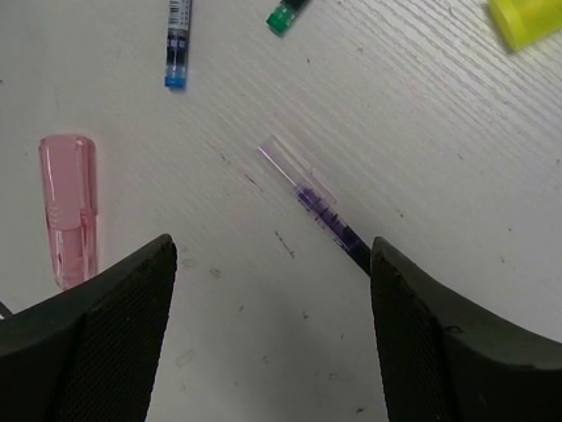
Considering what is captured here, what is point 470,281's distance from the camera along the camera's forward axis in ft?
0.782

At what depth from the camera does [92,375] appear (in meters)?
0.090

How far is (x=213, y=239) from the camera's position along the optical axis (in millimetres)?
265

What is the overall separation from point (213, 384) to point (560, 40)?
0.236m

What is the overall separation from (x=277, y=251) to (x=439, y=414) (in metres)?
0.181

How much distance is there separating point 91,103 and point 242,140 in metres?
0.084

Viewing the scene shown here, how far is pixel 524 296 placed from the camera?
23.4 cm

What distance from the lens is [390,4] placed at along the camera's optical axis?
22.6cm

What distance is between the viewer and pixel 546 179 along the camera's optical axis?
0.733ft

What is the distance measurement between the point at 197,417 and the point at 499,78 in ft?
0.755

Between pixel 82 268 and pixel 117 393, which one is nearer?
pixel 117 393

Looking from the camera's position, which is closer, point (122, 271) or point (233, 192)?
point (122, 271)

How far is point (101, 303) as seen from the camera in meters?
0.096

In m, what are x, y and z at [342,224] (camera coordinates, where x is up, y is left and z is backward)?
(-0.006, -0.029, -0.247)

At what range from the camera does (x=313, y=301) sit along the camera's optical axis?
25.8 cm

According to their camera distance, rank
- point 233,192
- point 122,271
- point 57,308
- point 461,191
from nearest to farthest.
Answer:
point 57,308, point 122,271, point 461,191, point 233,192

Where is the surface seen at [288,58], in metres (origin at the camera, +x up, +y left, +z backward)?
(0.072, -0.003, -0.241)
